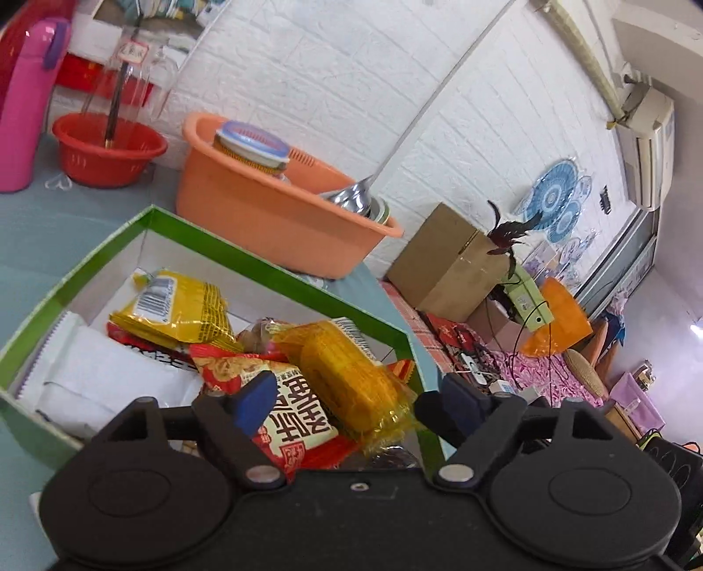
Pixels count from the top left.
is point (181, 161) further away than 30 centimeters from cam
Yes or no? Yes
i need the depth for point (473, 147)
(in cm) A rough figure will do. 70 centimeters
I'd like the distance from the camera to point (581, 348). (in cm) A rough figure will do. 225 centimeters
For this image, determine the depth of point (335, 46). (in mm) 425 millimeters
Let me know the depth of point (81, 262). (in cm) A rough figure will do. 14 centimeters
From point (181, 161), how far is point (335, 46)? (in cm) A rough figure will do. 32 centimeters
